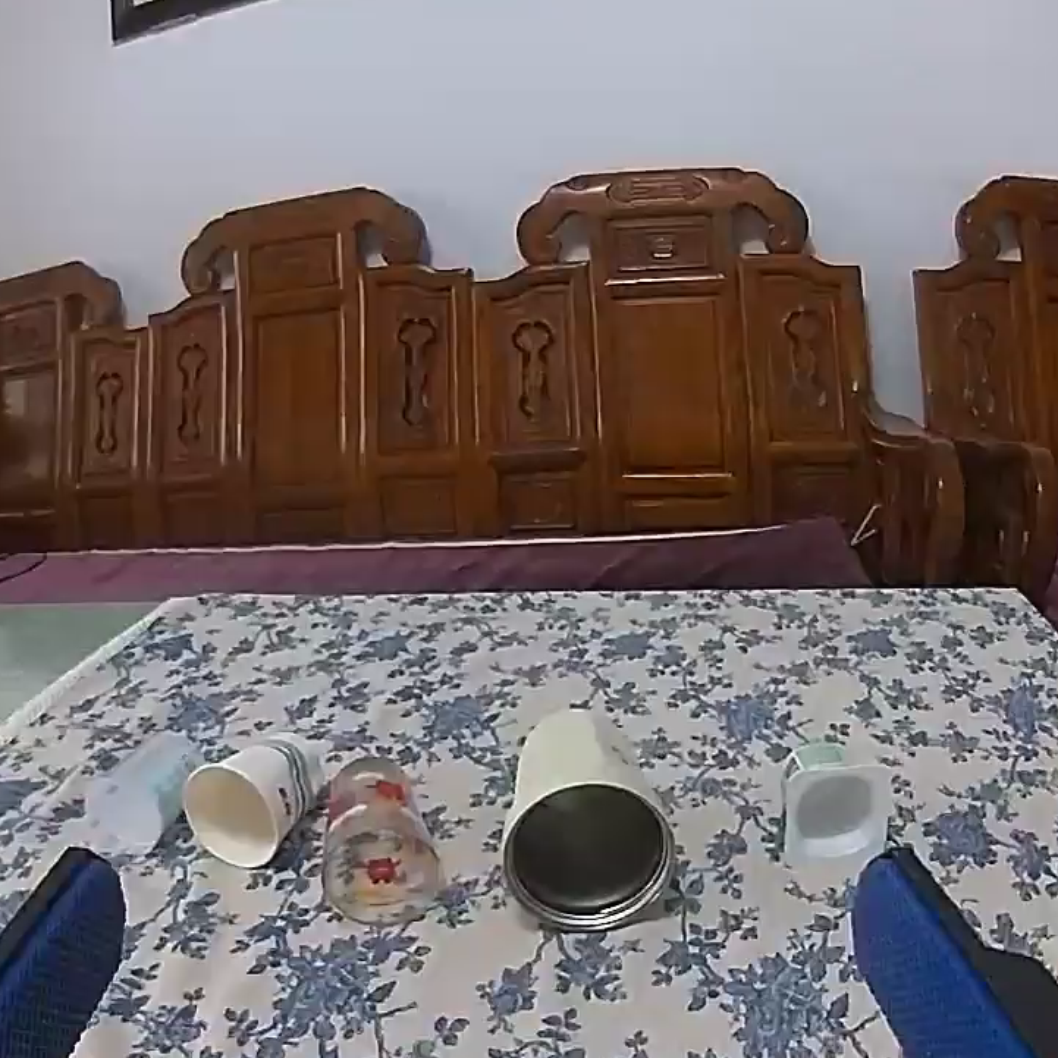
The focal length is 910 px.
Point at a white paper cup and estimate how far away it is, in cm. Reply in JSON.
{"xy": [244, 801], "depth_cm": 53.6}
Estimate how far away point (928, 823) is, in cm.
51.5
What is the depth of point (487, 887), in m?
0.511
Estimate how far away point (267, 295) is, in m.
1.675
